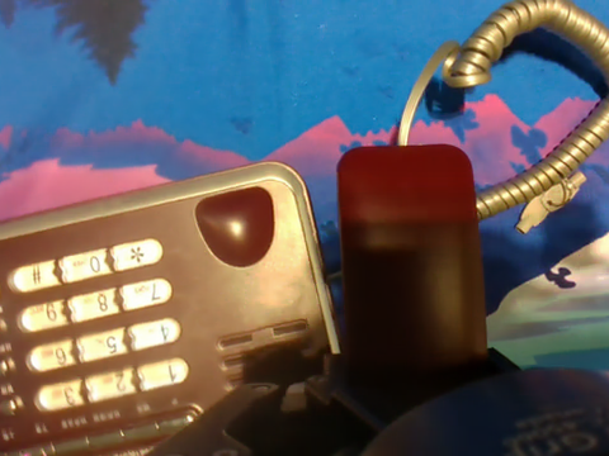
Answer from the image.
<question>Along the viewing direction, how far away is the spot at pixel (x=437, y=85)?</question>
<answer>That's 27.5cm.</answer>
<question>Estimate depth: the spot at pixel (x=330, y=210).</question>
<answer>About 28.5cm.</answer>
<question>Is the spot at pixel (x=192, y=412) out past 60cm from the camera?</question>
<answer>No</answer>
<question>How far is the spot at pixel (x=604, y=129) from me, looking through this camera?</question>
<answer>Depth: 26.7cm.</answer>
<question>What distance is the spot at pixel (x=508, y=348) from the camera at?</question>
<answer>Estimated at 29.7cm.</answer>
